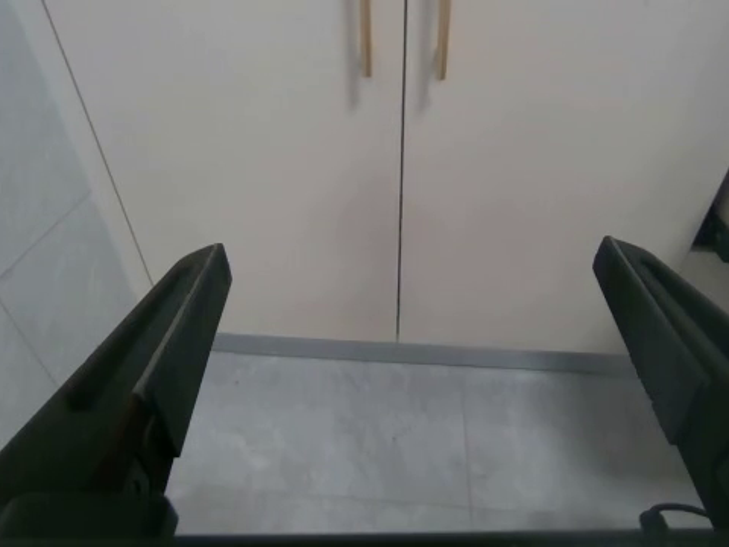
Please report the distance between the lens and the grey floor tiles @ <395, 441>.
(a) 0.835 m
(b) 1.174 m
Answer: a
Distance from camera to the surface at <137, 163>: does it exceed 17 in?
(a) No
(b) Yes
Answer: b
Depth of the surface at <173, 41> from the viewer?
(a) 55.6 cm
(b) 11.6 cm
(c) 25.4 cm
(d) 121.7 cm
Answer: a
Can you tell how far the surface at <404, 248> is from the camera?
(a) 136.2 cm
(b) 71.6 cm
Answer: b
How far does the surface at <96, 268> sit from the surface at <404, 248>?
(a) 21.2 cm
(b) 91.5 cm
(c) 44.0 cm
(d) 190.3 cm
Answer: c
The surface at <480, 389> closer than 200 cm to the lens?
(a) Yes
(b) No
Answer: a
